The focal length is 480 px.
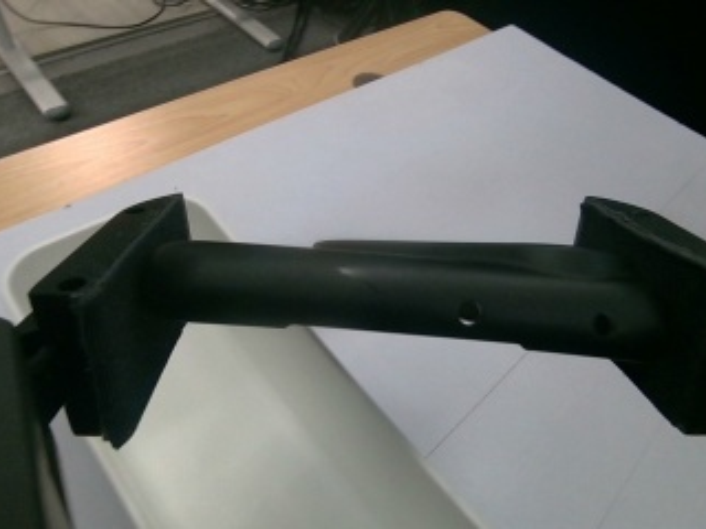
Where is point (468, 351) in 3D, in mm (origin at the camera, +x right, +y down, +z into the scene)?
(79, 60, 330)

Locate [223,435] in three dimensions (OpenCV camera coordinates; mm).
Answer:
(-73, 96, 267)

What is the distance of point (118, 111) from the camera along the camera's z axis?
1.415 meters

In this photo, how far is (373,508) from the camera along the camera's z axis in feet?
0.815

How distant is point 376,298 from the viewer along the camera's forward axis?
8.3 cm

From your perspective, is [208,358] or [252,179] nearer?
[208,358]

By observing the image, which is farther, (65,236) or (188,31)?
(188,31)

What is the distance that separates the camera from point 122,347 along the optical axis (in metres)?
0.077

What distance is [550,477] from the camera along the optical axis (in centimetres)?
28.6

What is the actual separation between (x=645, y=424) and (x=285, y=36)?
6.003 ft

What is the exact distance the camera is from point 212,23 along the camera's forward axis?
6.009ft

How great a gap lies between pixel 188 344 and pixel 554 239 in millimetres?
307

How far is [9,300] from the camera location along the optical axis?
19.9 centimetres

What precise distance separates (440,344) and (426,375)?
0.026 meters

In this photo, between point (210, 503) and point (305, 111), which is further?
point (305, 111)

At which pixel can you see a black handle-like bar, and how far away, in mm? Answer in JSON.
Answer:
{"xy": [402, 292], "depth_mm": 82}

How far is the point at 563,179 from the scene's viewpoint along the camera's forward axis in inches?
18.26

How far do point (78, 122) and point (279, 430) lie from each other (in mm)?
1414
